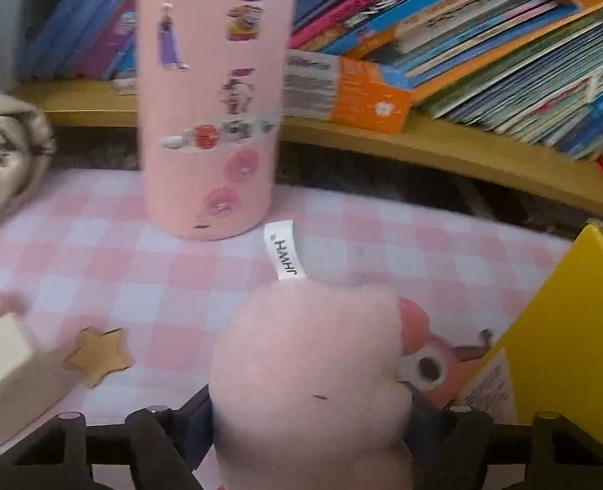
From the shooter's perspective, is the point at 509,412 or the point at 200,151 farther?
the point at 200,151

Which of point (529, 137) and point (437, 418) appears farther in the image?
point (529, 137)

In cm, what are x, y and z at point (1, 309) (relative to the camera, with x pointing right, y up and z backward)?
(-16.2, -2.9, -17.1)

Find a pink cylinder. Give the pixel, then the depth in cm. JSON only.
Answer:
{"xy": [218, 97], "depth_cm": 18.4}

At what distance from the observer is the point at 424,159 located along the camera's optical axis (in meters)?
0.303

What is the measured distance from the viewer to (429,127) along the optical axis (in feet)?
1.076

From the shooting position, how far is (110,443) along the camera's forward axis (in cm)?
7.3

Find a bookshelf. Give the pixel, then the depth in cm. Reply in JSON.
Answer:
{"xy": [483, 43], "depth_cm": 29.5}

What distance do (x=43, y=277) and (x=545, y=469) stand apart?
25.2cm

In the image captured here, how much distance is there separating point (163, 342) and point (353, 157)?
0.220 meters

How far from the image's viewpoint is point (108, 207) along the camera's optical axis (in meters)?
0.257

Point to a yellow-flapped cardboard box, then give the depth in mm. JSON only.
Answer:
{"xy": [591, 368], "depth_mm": 98}

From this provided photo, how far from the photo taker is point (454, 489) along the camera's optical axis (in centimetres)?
5.6

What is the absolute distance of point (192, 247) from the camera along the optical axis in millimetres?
240

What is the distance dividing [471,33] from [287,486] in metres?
0.352

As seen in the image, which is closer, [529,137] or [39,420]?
[39,420]

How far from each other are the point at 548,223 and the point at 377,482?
0.419m

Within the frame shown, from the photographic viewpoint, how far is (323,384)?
100 mm

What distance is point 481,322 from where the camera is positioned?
9.02 inches

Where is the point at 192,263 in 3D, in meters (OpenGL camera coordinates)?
(-0.063, -0.010, -0.230)
